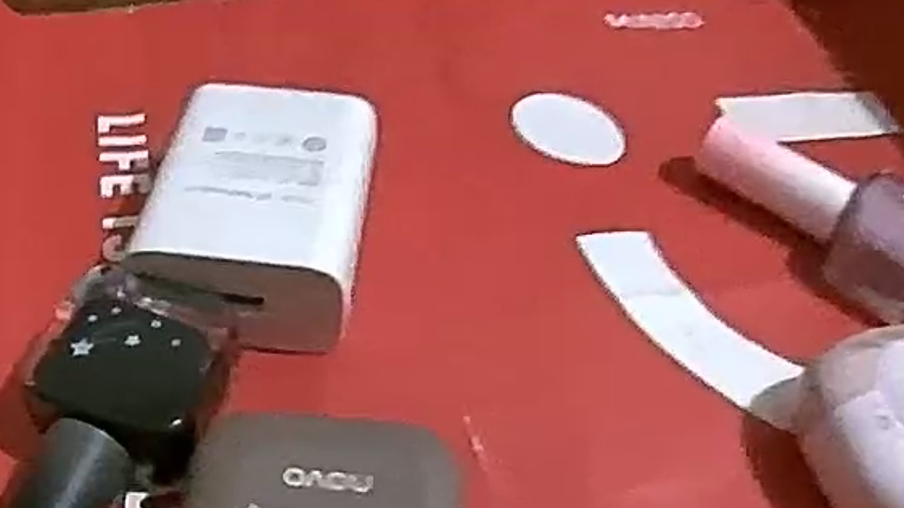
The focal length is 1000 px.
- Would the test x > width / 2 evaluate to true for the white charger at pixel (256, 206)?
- no
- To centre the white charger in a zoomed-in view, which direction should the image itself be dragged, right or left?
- right
